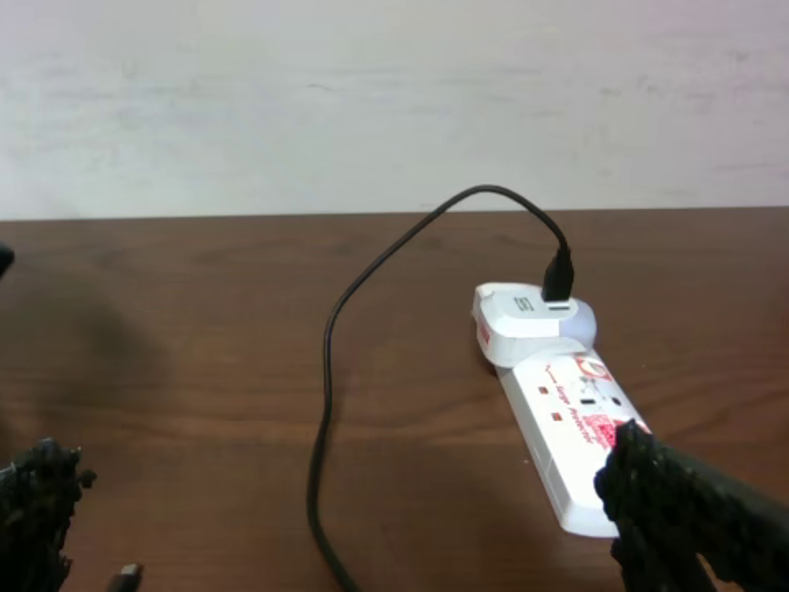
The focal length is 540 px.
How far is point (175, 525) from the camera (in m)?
0.28
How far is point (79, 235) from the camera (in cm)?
59.5
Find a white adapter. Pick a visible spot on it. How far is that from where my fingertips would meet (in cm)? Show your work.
Where the fingertips would meet: pixel (326, 489), depth: about 9.5 cm
White adapter: pixel (571, 405), depth: about 29.9 cm
Ahead = object depth - fingertip depth = 29.9 - 9.5 = 20.4 cm
Right of the fingertips: about 13.7 cm
Down from the fingertips: about 2.8 cm
Straight-line distance = sqrt(ahead^2 + right^2 + down^2) = sqrt(20.4^2 + 13.7^2 + 2.8^2) = 24.7 cm
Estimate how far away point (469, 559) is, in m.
0.25
